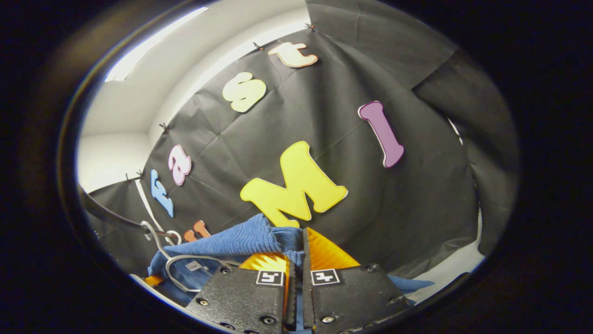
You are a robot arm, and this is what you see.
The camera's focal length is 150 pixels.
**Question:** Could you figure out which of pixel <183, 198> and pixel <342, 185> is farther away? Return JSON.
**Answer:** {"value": "pixel <183, 198>"}

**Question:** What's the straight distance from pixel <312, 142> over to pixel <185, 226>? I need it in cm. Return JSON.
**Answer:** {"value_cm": 86.4}

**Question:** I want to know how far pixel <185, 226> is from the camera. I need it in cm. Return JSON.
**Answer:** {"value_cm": 62.7}

